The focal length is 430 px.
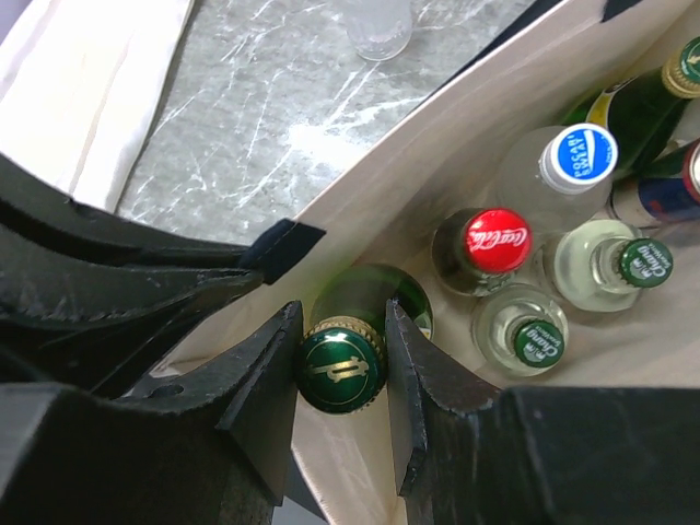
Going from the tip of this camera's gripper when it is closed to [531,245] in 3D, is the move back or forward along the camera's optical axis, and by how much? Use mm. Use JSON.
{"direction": "forward", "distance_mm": 22}

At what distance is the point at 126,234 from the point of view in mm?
134

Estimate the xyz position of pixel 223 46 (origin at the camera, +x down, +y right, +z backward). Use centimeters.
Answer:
(-23.4, -14.7, -46.7)

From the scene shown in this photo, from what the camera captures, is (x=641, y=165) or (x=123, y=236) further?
(x=641, y=165)

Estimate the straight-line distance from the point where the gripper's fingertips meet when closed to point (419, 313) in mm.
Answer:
74

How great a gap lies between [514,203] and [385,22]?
0.733ft

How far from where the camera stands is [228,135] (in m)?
0.46

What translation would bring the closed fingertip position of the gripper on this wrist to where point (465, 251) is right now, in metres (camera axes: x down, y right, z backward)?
(-0.022, 0.050, -0.030)

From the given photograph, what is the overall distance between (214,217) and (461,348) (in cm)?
28.9

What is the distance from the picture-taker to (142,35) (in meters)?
0.47

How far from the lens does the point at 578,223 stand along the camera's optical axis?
255 millimetres

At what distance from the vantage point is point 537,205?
0.798 ft

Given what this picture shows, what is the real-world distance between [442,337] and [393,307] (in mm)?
287

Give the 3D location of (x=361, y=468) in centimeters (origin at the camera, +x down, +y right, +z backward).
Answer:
(10.0, 0.2, -20.4)

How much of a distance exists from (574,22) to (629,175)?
21.3 cm

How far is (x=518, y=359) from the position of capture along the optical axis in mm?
248

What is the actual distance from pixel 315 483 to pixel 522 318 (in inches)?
6.06

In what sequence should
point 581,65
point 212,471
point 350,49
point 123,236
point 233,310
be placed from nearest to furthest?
1. point 212,471
2. point 123,236
3. point 233,310
4. point 581,65
5. point 350,49

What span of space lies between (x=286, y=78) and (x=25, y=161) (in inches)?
12.66

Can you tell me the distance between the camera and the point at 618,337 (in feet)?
0.97

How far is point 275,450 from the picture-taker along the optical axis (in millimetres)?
101

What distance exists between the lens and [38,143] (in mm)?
491

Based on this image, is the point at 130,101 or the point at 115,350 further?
the point at 130,101

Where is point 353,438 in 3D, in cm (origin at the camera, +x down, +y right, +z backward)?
(8.9, -0.2, -21.3)

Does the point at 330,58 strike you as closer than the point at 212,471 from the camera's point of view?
No

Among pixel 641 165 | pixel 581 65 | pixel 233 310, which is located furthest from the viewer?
pixel 641 165

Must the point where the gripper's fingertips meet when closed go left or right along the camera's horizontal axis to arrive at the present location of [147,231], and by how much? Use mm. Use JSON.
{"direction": "left", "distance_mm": 66}
